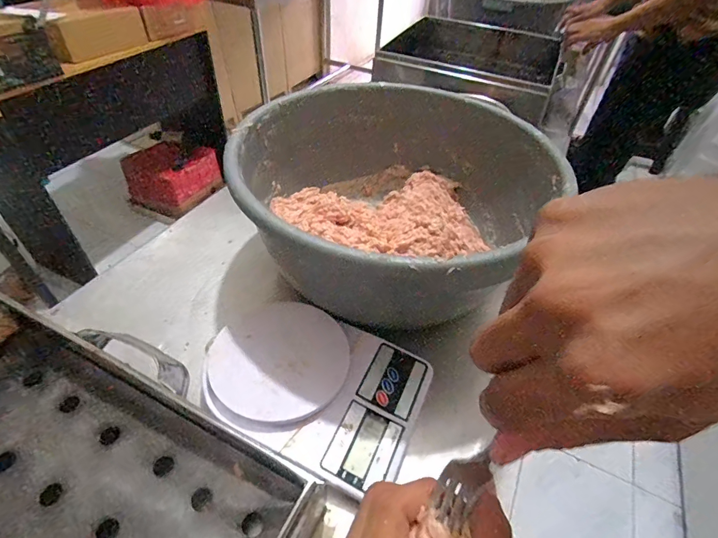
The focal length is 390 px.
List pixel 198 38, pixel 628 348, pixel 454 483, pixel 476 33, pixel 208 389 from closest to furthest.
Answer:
pixel 628 348 < pixel 454 483 < pixel 208 389 < pixel 476 33 < pixel 198 38

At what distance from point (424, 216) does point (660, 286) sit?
1.276ft

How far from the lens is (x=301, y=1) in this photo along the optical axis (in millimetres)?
2178

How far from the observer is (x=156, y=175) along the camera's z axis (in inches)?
61.15

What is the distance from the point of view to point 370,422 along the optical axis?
36.2cm

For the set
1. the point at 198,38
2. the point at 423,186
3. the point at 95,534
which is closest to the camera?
the point at 95,534

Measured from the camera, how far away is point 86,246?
1.941 m

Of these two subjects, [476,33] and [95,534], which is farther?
[476,33]

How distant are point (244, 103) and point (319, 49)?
31.23 inches

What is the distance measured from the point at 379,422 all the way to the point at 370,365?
58mm

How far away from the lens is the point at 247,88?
2073mm

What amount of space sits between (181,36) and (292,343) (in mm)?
1352

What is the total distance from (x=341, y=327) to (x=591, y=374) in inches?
12.75

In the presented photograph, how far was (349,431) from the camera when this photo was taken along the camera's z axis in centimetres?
35.3

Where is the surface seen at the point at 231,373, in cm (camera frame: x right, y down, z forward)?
(-12.2, 10.0, 37.1)

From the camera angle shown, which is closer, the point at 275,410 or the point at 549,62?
the point at 275,410

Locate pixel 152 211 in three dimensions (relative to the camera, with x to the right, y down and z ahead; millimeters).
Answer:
(-875, -241, 1645)

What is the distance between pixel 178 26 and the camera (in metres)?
1.280

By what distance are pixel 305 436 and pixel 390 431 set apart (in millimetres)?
78

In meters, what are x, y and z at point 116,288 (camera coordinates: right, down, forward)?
(-0.299, 0.025, 0.478)

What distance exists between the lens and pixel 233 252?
0.529 metres

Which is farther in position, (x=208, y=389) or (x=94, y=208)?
(x=94, y=208)

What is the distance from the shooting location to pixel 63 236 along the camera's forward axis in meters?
1.198
